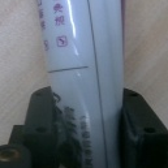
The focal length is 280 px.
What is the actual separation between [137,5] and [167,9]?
0.013 metres

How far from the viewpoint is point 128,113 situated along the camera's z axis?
8.5 centimetres

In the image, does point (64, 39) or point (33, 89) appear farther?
point (33, 89)

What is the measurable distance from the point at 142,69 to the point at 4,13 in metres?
0.062

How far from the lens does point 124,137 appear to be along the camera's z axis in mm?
84

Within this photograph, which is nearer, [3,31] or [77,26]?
[77,26]

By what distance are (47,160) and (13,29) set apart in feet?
0.207

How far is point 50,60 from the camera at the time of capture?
0.280ft

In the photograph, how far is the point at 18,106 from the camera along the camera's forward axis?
118 millimetres

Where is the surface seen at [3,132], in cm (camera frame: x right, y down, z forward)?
(-3.5, 2.1, 11.8)

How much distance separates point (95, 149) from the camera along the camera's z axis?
0.085m

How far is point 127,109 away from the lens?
0.286 feet

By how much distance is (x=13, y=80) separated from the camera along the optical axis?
4.59 inches

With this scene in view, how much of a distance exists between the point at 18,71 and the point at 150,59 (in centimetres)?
5.5

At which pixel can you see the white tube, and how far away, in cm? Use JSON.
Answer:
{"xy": [81, 34], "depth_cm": 8.1}

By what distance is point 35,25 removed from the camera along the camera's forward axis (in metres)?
0.117

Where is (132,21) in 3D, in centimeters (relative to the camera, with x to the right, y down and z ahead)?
(2.0, -2.6, 12.0)
